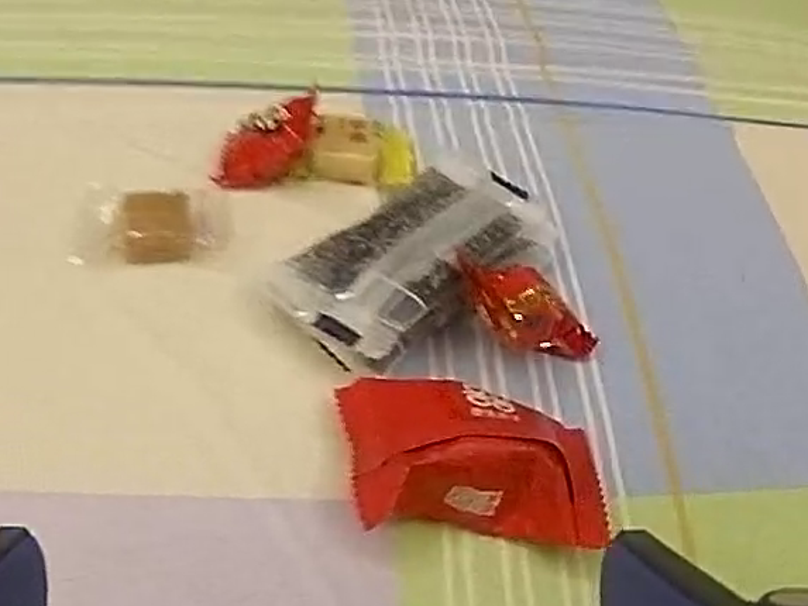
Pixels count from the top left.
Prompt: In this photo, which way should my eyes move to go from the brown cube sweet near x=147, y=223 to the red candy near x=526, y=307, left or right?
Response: Right.

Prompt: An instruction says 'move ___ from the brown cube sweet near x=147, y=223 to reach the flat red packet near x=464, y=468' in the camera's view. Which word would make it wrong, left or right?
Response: Left.

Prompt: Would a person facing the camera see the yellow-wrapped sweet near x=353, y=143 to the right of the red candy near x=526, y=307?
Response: Yes.

